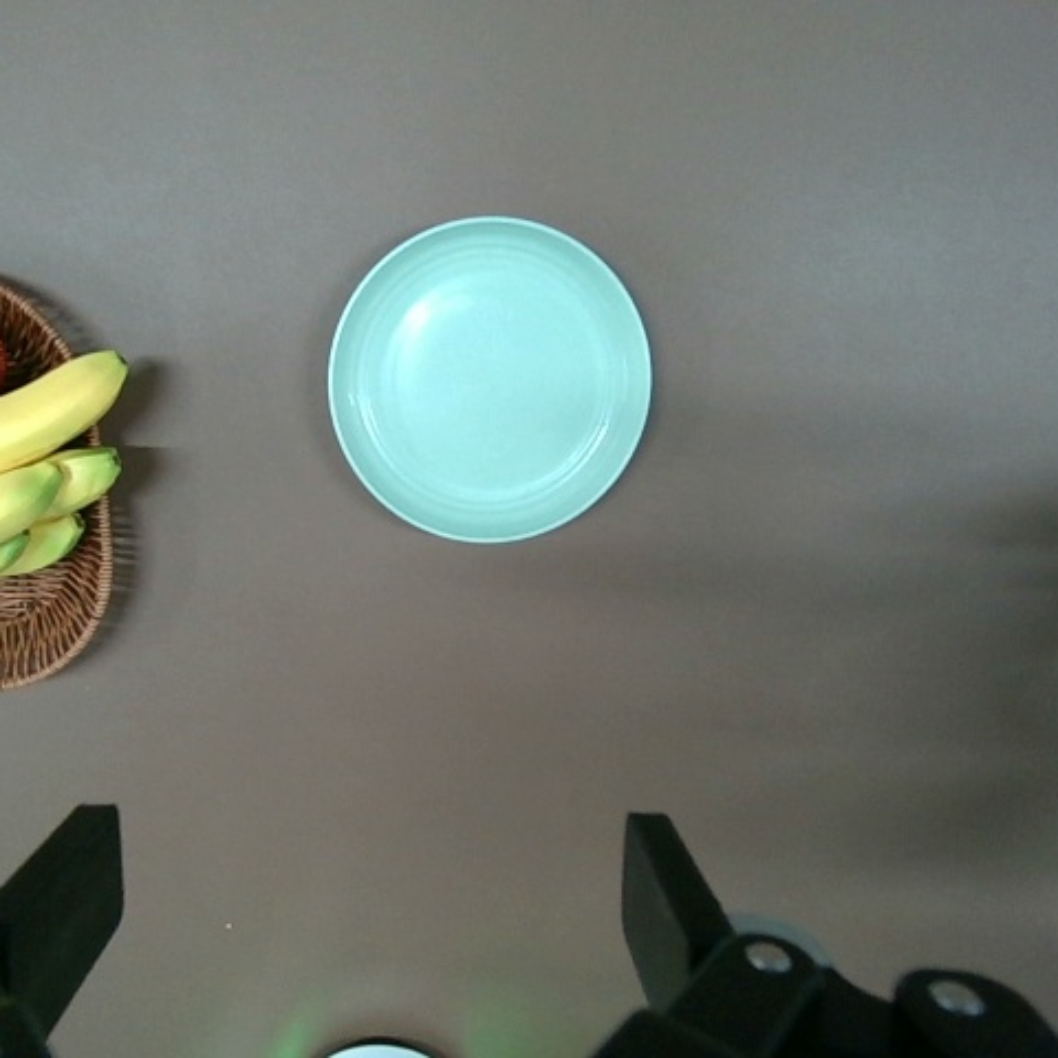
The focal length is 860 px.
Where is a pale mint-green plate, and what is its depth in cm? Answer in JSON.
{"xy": [492, 353], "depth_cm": 54.2}
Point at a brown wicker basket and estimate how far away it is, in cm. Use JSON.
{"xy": [7, 633], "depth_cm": 59.0}
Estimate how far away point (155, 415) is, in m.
0.562
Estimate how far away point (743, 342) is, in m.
0.540
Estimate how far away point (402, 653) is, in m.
0.600
